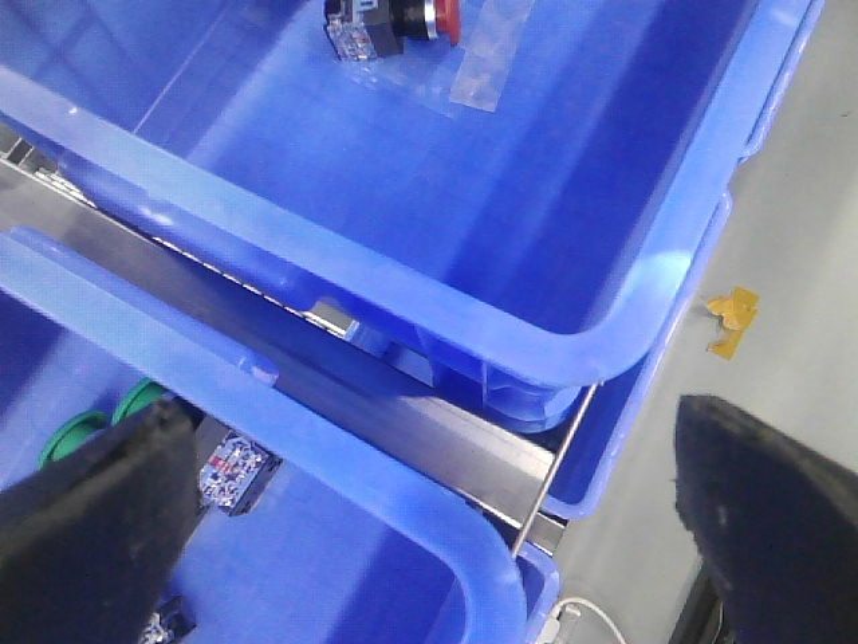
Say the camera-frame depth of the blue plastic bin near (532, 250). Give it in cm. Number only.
35.6
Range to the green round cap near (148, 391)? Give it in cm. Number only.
32.8
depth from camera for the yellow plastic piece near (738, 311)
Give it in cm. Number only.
108.9
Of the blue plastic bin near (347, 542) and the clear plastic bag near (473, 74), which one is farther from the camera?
clear plastic bag
